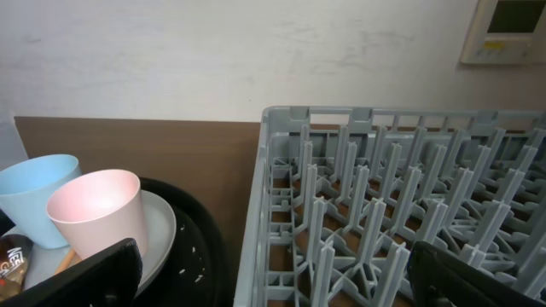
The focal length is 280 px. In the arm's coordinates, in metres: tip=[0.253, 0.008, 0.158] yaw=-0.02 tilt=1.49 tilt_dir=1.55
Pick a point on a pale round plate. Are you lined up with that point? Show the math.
Pale round plate: pixel (46, 258)
Where the gripper would land if it went straight down: below the picture
Offset right in the picture ≈ -0.237 m
Offset up in the picture ≈ 0.130 m
Picture right, in the arm's axes = (cos(yaw), sin(yaw)) = (cos(-0.02), sin(-0.02)) = (1.000, -0.020)
Picture up, in the arm's axes = (-sin(yaw), cos(yaw)) = (0.020, 1.000)
Move = offset right * picture right + offset up * picture up = -0.237 * (1.000, -0.020) + 0.130 * (0.020, 1.000) = (-0.234, 0.135) m
New position = tip + move = (0.253, 0.008) + (-0.234, 0.135) = (0.019, 0.143) m
Distance to move = sqrt((-0.234)^2 + 0.135^2) = 0.270 m
Lined up (within 0.02 m)? 0.270 >= 0.02, so no
